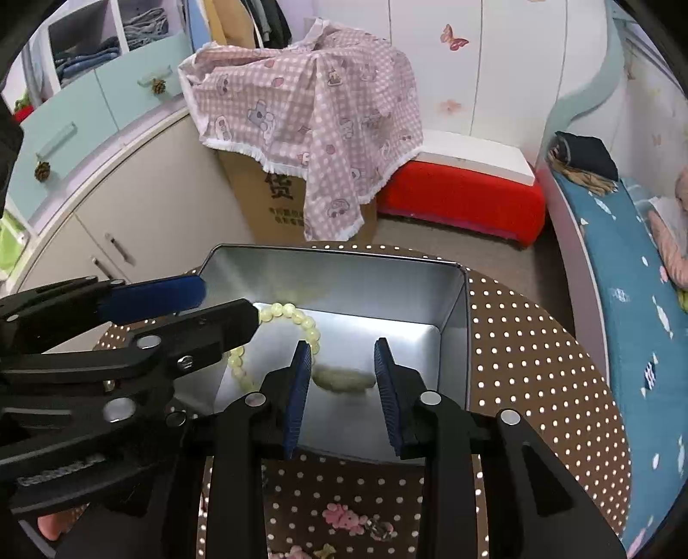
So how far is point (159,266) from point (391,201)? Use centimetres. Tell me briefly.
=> Approximately 95.4 cm.
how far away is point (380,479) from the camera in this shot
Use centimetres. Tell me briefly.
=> The depth is 12.2 cm.
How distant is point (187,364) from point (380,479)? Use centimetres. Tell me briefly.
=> It comes to 12.3 cm.
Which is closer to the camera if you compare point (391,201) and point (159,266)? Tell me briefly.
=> I'd say point (159,266).
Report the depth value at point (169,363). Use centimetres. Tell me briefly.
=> It's roughly 6.0 cm from the lens.
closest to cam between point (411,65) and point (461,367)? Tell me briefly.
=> point (461,367)
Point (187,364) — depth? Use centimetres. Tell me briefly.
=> I'd say 6.7 cm.
